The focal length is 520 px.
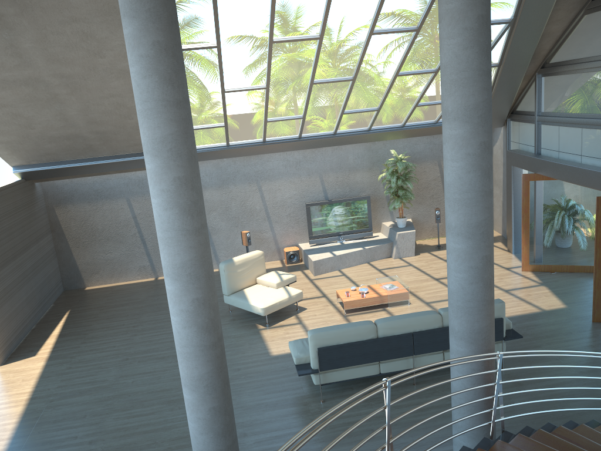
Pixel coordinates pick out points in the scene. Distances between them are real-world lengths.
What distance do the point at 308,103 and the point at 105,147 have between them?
4059 mm

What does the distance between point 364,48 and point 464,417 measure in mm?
5993

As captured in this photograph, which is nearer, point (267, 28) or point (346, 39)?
point (267, 28)

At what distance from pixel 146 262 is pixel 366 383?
7.15 meters

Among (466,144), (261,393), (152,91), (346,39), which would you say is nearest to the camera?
(152,91)

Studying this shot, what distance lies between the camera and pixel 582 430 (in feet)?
16.5

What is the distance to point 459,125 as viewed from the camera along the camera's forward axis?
4004 millimetres

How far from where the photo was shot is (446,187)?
424 cm

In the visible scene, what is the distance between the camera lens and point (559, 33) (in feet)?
29.0

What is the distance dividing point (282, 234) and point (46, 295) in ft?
17.7

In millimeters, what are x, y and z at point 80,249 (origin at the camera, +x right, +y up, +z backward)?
(-5080, -549, -12030)

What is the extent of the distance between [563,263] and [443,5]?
7879 millimetres

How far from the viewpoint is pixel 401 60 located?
344 inches

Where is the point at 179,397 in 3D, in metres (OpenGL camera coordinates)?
(-1.65, -2.34, -7.08)

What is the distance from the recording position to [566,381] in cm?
654

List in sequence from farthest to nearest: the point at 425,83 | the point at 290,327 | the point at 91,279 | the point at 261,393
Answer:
the point at 91,279 > the point at 425,83 > the point at 290,327 > the point at 261,393

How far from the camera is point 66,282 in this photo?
478 inches

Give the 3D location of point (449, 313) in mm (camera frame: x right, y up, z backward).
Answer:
(1295, -764, -4530)

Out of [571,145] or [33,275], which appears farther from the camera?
[33,275]

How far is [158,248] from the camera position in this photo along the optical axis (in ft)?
40.4

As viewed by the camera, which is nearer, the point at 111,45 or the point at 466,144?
the point at 466,144

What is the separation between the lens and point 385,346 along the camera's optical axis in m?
6.61

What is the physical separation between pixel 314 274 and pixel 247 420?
208 inches
